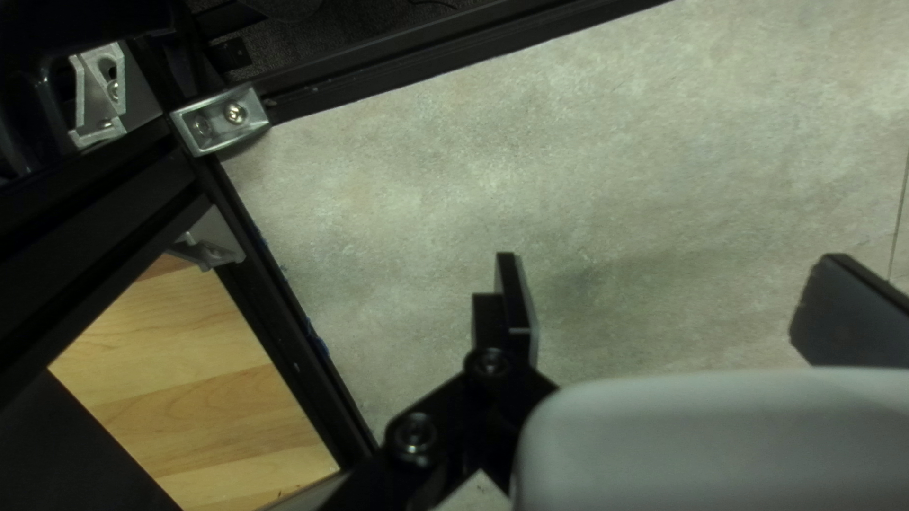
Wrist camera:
Along its longest axis, the metal bracket near (222, 119) measures 3.4 cm.
The distance from the camera to the metal bracket near (222, 119) is 21.4 cm.
